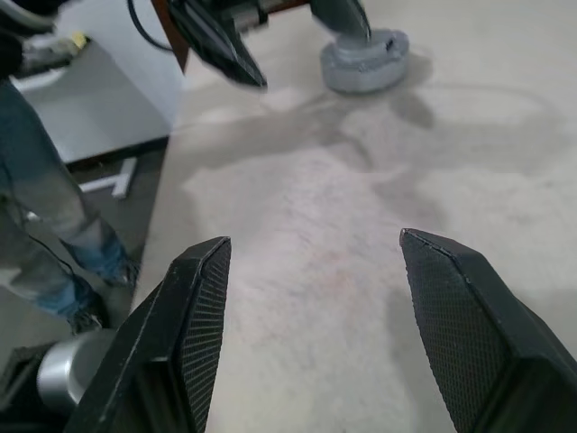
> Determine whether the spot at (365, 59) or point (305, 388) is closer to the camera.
point (305, 388)
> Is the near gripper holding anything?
No, it's empty.
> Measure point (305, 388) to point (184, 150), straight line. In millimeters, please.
245 mm
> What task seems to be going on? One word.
Grasping
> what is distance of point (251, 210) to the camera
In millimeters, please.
262 mm
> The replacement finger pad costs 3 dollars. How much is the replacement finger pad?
The replacement finger pad costs 3 dollars.
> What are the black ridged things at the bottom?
They are the gripper's fingers.
